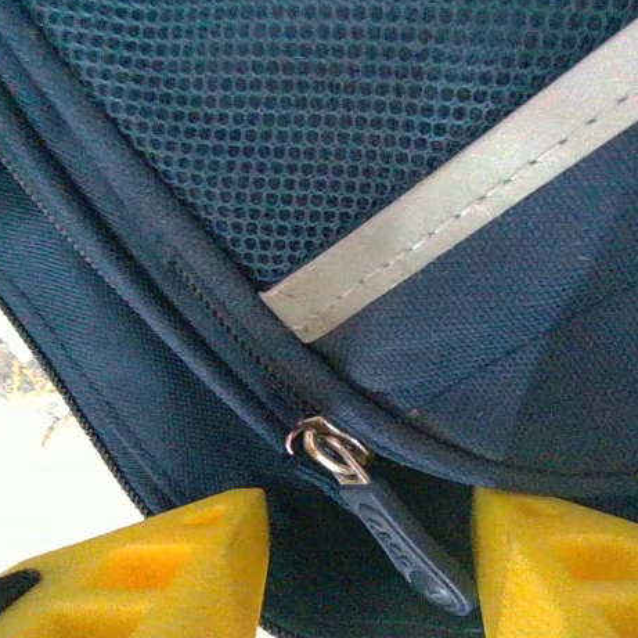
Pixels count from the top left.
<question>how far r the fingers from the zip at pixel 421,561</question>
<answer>1.2 cm</answer>
